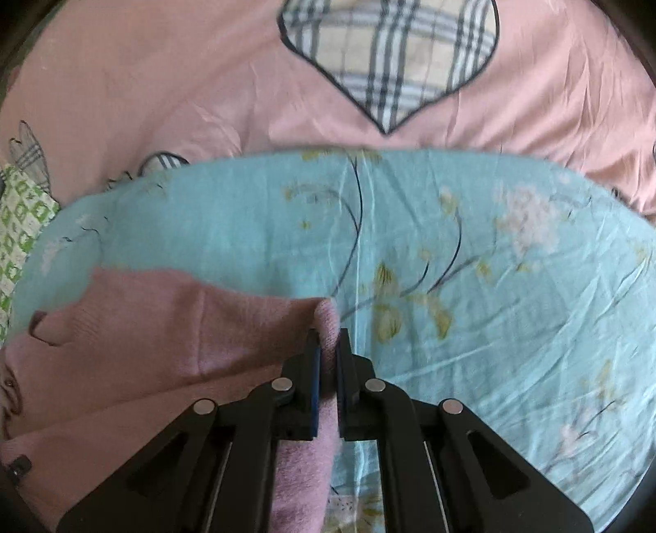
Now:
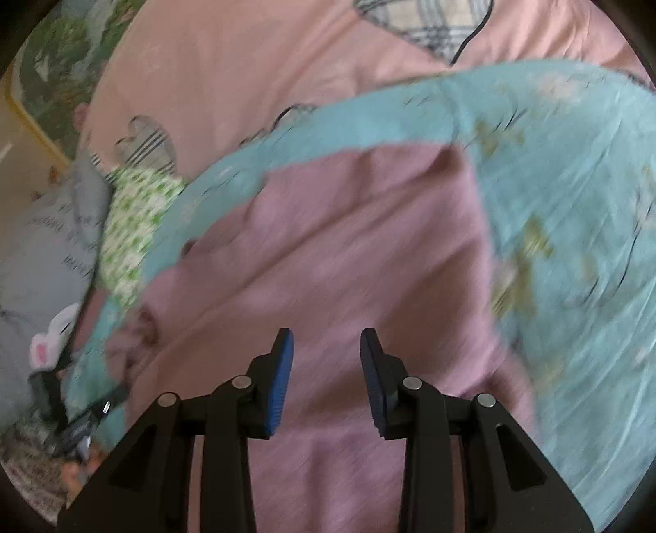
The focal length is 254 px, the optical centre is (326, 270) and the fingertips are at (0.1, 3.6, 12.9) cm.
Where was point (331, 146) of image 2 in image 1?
[168, 246]
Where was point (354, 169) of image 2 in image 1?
[170, 317]
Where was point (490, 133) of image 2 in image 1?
[400, 294]
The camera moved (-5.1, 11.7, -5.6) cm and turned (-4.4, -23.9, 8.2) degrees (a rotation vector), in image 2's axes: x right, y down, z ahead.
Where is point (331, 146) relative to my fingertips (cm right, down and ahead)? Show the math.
In image 1: (168, 246)
Lens distortion: too large to triangulate
Estimated depth ~ 25.7 cm
Right of the camera ~ 0.5 cm
Down from the camera ~ -13.7 cm
Offset = (right, down, depth) - fingertips = (0.5, -13.7, 25.7) - (0.1, 3.6, 12.9) = (0.4, -17.3, 12.8) cm
Would closing now pinch that exact spot? no
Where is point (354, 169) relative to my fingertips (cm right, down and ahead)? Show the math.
In image 1: (170, 317)
Lens distortion: too large to triangulate
Estimated depth ~ 21.5 cm
Right of the camera ~ 2.5 cm
Down from the camera ~ -9.1 cm
Offset = (right, down, depth) - fingertips = (2.5, -9.1, 21.5) - (0.1, 3.6, 12.9) = (2.4, -12.7, 8.6) cm
Would closing now pinch that exact spot? no
